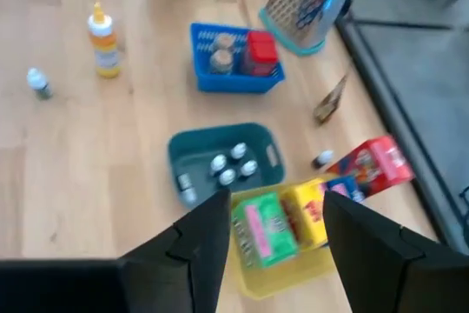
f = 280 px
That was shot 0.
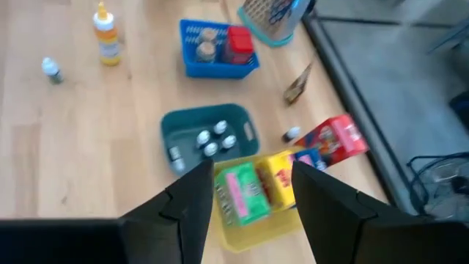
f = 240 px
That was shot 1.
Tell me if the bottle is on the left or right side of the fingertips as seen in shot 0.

left

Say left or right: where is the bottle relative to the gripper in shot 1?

left

